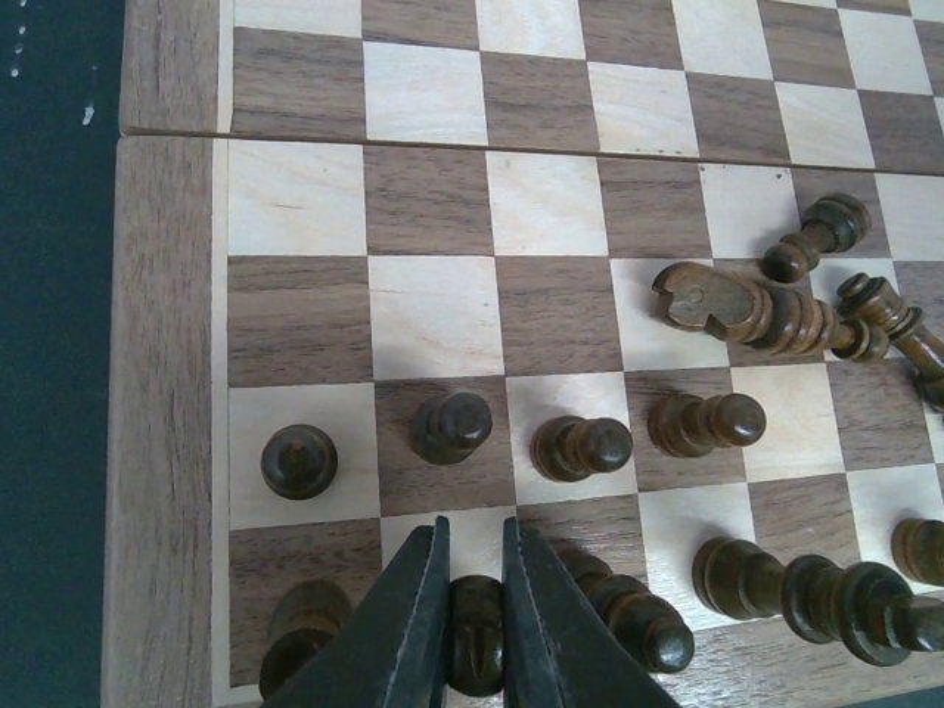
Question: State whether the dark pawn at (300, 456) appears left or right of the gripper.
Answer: Left

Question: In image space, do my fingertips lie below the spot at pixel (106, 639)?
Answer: No

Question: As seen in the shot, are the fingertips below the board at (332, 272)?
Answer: Yes

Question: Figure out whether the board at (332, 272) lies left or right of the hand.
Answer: Left

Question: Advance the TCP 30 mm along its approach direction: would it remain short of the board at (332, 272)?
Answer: Yes

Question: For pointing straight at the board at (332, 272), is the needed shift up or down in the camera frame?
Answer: Up

